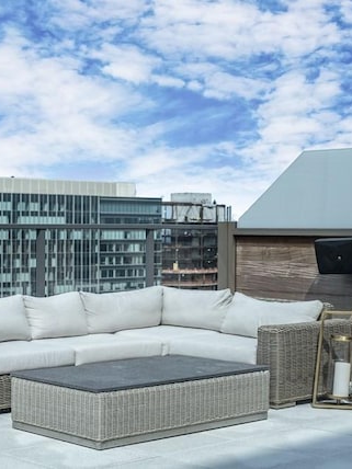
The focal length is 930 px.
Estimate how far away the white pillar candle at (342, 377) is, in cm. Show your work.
Edge pixels: (343, 361), (340, 398)
True size: about 22.5 cm
Size in pixels = sqrt((343 - 340)^2 + (398 - 361)^2) = 37 px
Distance = focal length * true size / size in pixels = 930 * 22.5 / 37 = 565.5 cm
